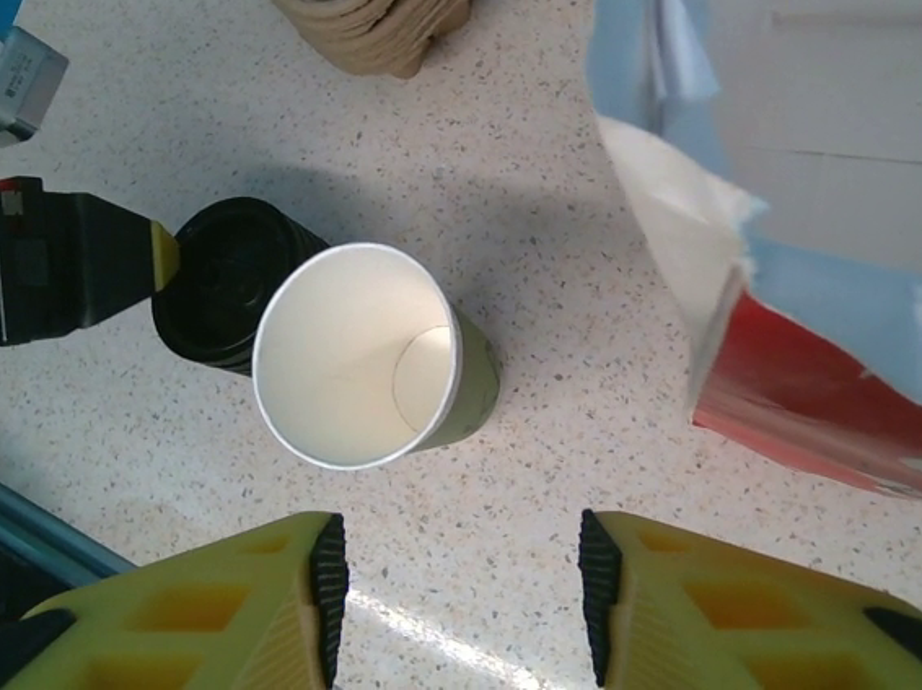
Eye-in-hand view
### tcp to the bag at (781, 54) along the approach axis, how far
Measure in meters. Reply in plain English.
The remaining forward travel before the fingers are even with the bag at (781, 54) is 0.273 meters.

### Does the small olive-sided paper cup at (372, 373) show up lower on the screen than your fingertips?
No.

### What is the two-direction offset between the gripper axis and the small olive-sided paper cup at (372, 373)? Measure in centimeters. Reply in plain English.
To center the small olive-sided paper cup at (372, 373) on the tool axis, the gripper moves 4.4 centimeters left and 10.8 centimeters down.

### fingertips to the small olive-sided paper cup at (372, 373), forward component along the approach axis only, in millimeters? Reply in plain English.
The small olive-sided paper cup at (372, 373) lies ahead of the gripper tips, along the gripper axis, by 218 millimeters.

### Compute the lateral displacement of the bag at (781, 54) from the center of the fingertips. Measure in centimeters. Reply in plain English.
In the left-right direction, the bag at (781, 54) is displaced from the claw by 16.2 centimeters right.

